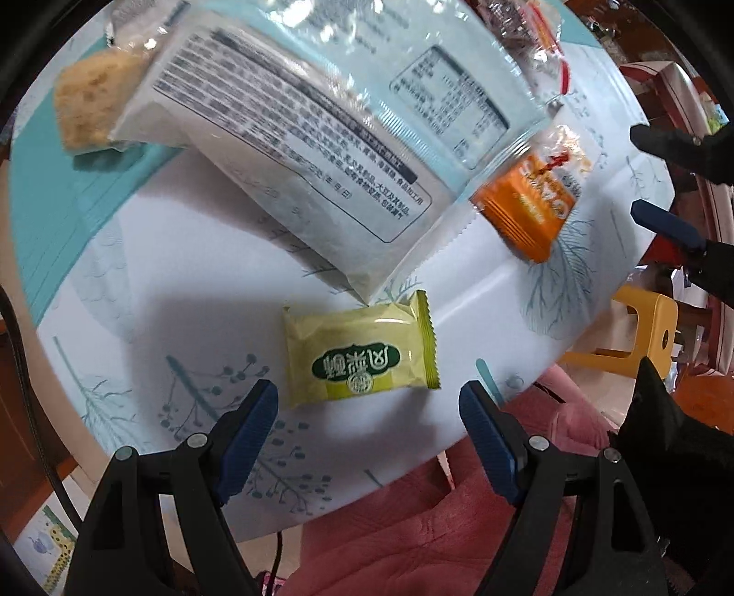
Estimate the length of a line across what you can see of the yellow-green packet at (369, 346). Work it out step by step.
Physical size ~ 6.9 cm
Edges: (288, 356), (435, 338)
Size in the image = sqrt((435 - 288)**2 + (356 - 338)**2) = 148 px
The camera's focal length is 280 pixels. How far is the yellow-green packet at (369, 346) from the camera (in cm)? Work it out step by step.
Depth = focal length * physical size / size in the image = 280 * 6.9 / 148 = 13.1 cm
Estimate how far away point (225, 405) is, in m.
0.13
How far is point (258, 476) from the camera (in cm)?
14.2
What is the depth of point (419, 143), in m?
0.09
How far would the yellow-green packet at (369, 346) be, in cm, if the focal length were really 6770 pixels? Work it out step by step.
Depth = focal length * physical size / size in the image = 6770 * 6.9 / 148 = 315.6 cm
